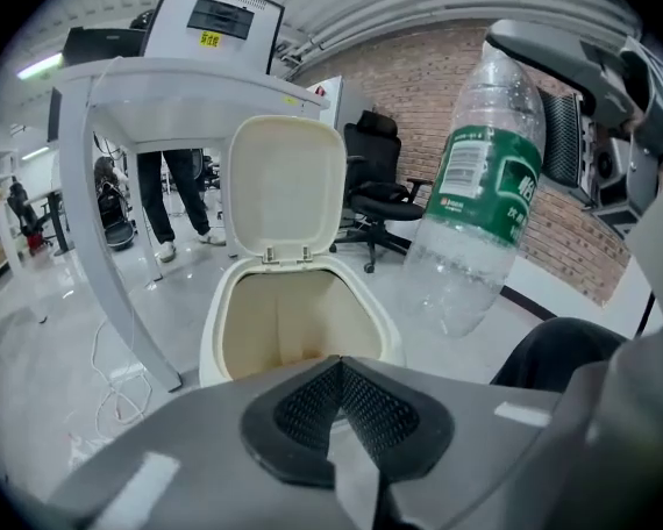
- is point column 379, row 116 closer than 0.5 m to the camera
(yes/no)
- No.
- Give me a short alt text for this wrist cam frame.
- A robot workspace with a clear green-labelled item held up beside an open cream container in an office.
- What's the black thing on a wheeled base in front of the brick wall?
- It's an office chair with a headrest and armrests.
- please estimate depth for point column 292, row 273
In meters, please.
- 0.308 m.
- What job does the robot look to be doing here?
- Probably throwing away a plastic bottle
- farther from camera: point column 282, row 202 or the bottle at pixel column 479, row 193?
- Point column 282, row 202.
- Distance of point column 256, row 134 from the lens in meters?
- 0.221 m.
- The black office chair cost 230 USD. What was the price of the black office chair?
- 230 USD
